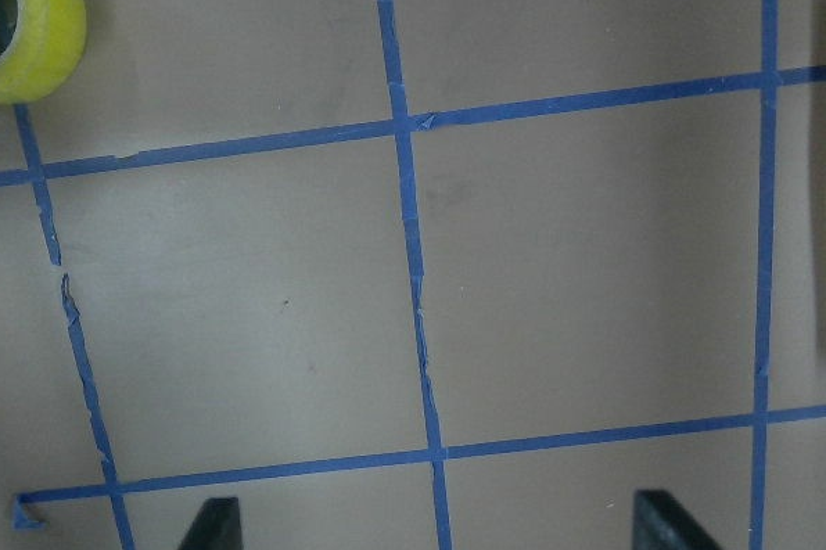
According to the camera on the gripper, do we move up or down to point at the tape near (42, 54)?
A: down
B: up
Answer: B
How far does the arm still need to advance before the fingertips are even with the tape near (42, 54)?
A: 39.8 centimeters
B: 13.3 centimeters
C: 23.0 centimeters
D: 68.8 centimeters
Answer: C
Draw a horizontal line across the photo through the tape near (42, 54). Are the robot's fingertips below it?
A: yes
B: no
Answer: A
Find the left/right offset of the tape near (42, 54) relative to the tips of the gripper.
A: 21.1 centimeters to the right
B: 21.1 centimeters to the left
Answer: B
